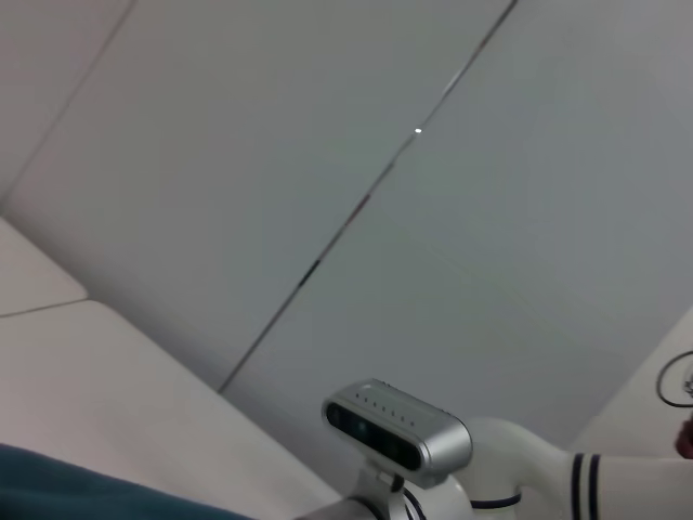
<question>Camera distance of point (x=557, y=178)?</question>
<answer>Maybe 30.6 in.</answer>
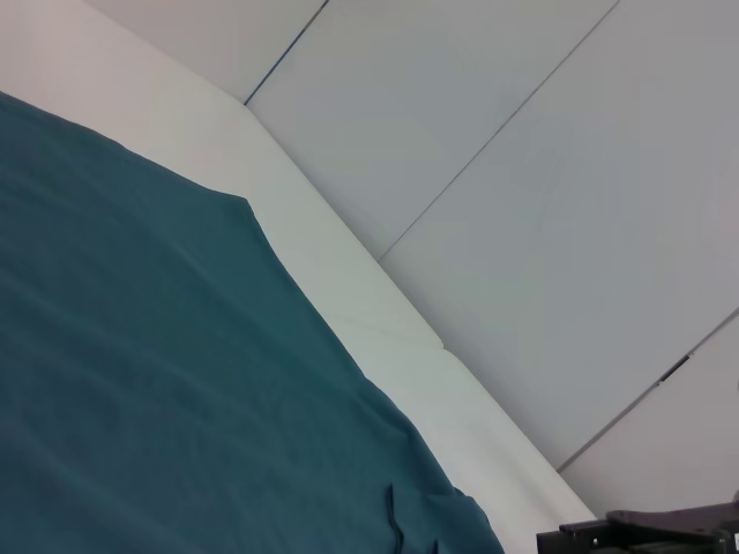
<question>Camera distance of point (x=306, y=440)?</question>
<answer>Maybe 17.6 in.</answer>
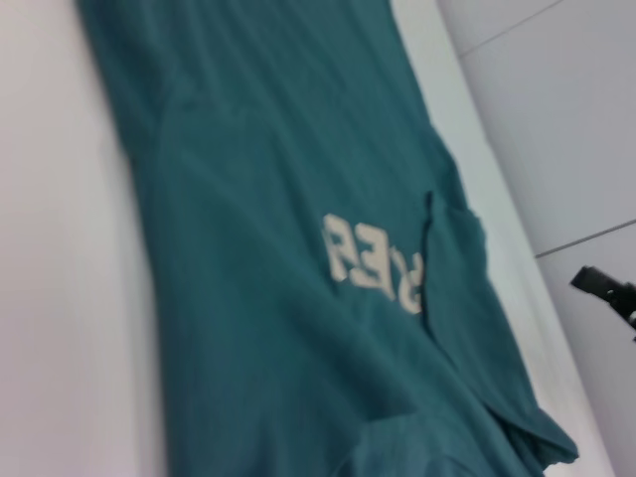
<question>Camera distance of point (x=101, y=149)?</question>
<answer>Maybe 9.5 in.</answer>
